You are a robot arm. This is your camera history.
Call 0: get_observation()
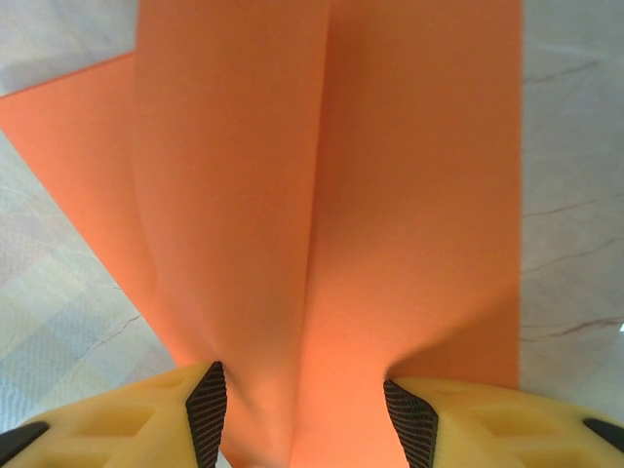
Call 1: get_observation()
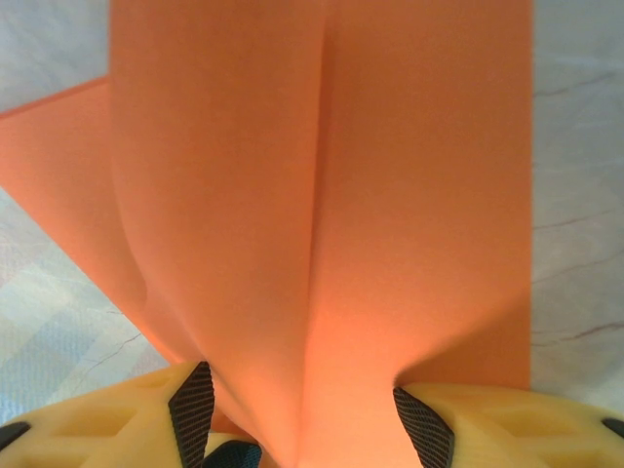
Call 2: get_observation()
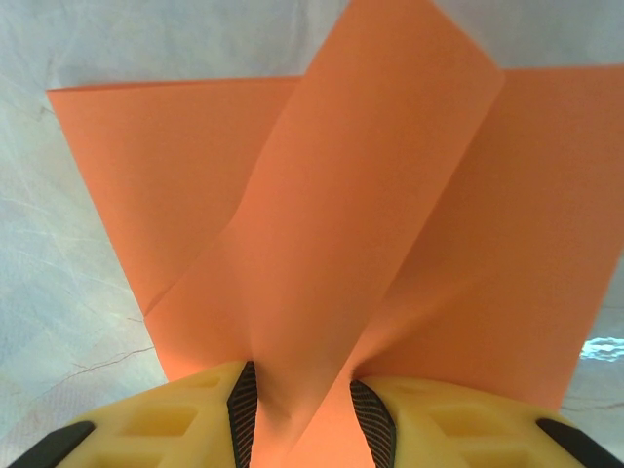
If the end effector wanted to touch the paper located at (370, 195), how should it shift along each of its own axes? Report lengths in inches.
right 0.3, then up 2.0, then back 0.4
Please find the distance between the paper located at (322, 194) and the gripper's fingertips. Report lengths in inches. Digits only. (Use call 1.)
2.3
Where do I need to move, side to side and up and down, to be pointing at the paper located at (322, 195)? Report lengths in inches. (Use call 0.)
right 0.0, then up 2.1
